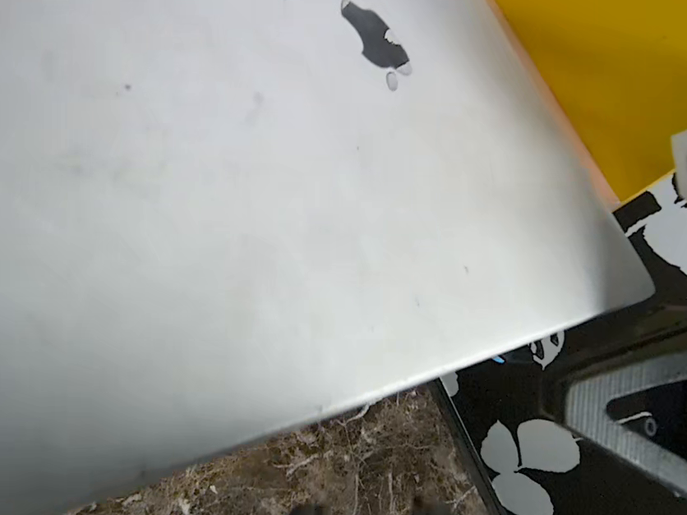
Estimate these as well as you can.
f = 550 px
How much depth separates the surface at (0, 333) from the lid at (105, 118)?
2.8 centimetres
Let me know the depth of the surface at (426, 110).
19.7 centimetres
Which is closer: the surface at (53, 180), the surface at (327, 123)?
the surface at (53, 180)
